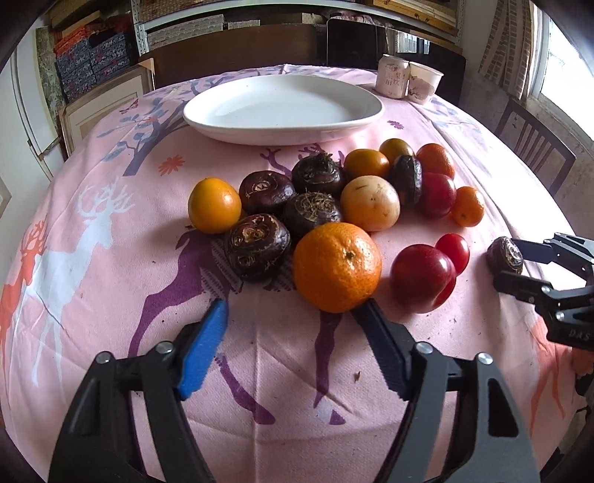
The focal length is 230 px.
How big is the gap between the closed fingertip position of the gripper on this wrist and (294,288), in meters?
0.010

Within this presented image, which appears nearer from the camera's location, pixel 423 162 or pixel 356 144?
pixel 423 162

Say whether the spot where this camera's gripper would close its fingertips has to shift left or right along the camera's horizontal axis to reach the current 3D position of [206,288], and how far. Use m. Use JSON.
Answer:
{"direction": "left", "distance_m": 0.054}

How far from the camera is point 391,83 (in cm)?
33.3

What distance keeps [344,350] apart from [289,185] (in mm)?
115

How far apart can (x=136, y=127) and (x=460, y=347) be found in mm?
502

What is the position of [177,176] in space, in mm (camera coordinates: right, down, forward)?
(-115, -67, 198)

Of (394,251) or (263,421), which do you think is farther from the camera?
(394,251)

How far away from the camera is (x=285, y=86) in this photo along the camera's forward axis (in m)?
0.324

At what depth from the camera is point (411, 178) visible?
14.7 cm

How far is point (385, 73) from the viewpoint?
1.064 ft

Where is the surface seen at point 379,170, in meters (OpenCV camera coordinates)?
(0.066, -0.057, 0.162)

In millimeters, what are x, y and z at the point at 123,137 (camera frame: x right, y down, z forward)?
(-285, -179, 271)

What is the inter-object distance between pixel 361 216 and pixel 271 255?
65 millimetres

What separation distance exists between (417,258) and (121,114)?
61.7cm

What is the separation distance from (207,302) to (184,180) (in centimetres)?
12.7

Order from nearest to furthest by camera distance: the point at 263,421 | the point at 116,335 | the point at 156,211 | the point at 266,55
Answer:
1. the point at 263,421
2. the point at 116,335
3. the point at 156,211
4. the point at 266,55

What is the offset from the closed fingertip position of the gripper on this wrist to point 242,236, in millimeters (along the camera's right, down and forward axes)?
(-29, -39, 1)

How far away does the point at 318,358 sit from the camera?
109 millimetres

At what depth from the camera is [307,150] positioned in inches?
8.60

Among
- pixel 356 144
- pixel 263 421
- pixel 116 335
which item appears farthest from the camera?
pixel 356 144

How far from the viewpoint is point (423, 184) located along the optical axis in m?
0.154

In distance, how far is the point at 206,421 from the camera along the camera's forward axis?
8.6 centimetres

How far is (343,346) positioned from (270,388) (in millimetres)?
45

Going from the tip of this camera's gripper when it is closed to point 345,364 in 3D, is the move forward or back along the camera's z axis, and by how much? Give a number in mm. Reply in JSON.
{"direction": "back", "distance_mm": 24}

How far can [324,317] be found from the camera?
12.3cm
